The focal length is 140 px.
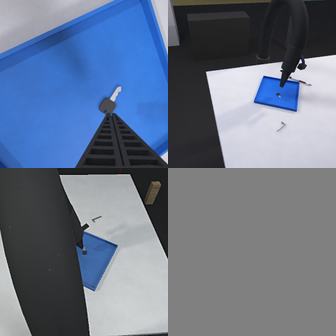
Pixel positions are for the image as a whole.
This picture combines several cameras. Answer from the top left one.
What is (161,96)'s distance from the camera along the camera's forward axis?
0.623 ft

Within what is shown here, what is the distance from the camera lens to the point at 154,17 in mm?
154

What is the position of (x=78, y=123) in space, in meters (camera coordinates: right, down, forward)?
(-0.006, 0.046, 0.170)

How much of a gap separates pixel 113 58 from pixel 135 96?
58 millimetres

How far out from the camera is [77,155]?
17.7cm

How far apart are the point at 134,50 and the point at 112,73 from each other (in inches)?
1.53

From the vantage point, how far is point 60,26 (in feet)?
0.446

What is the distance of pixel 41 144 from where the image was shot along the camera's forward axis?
165 millimetres

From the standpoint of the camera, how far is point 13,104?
5.94 inches

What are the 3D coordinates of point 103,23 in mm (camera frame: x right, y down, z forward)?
(22, -66, 155)

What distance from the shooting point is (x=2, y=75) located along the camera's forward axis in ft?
0.473

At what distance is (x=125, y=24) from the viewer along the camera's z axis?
0.528ft

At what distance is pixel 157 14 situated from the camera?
0.558ft

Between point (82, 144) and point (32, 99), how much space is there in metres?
0.080

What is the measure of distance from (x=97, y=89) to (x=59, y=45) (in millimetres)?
63

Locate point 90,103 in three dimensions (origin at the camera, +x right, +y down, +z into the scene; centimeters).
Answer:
(0.8, 2.3, 16.9)
